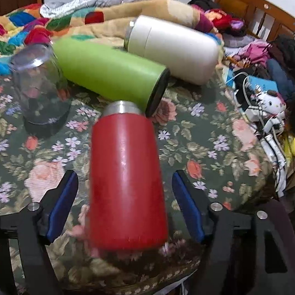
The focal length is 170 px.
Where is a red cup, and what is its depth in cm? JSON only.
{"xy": [128, 181], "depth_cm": 10.7}
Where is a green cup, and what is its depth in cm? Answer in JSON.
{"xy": [111, 74], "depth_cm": 18.5}
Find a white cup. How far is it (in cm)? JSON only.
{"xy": [175, 49], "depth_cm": 21.3}
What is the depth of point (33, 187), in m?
0.155
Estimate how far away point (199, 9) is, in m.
0.997
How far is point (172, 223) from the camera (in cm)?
14.6
